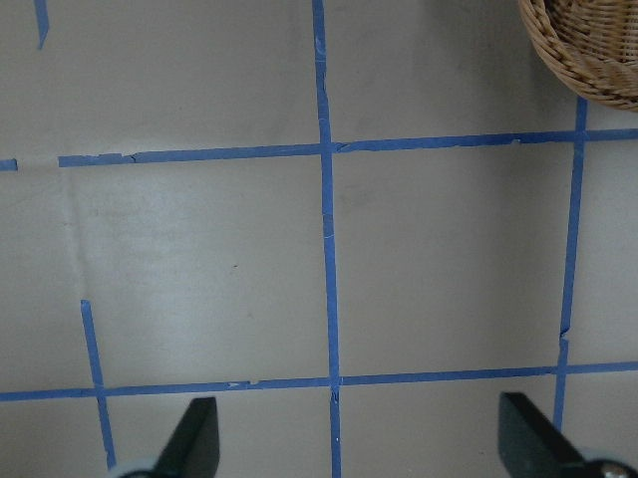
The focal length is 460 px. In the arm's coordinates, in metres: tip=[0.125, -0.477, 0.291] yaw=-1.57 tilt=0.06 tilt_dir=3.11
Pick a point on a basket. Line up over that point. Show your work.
Basket: at (585, 39)
Where the gripper would land: (335, 252)
Gap right in the picture: about 0.218 m
Gap up in the picture: about 0.189 m
Picture right, in the arm's axes = (cos(yaw), sin(yaw)) = (cos(-1.57), sin(-1.57)) = (0.001, -1.000)
Picture up, in the arm's axes = (-sin(yaw), cos(yaw)) = (1.000, 0.001)
Move = gap right * picture right + gap up * picture up = 0.218 * (0.001, -1.000) + 0.189 * (1.000, 0.001) = (0.189, -0.218) m
Goal = tip + move = (0.125, -0.477) + (0.189, -0.218) = (0.314, -0.695) m
Length of the move = sqrt(0.189^2 + (-0.218)^2) = 0.289 m
Lined up before the move (within 0.02 m)? 0.289 >= 0.02, so no
